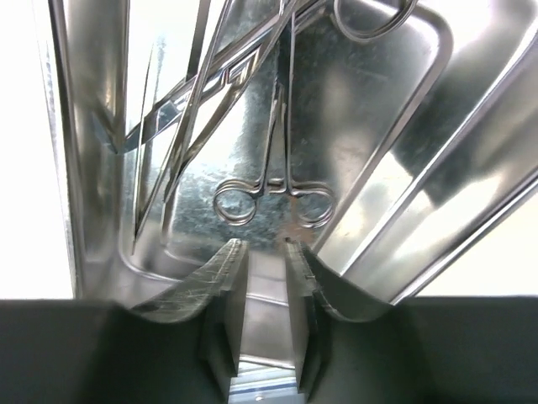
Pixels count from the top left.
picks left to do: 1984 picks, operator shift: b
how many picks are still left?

1984 picks

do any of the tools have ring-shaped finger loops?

yes, there are tools with ring-shaped finger loops.

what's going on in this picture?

a dark gripper is positioned over a shiny metal tray holding several metal instruments, some with looped handles like scissors or clamps.

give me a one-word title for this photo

instruments

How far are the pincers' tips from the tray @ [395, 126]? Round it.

approx 0.08 metres

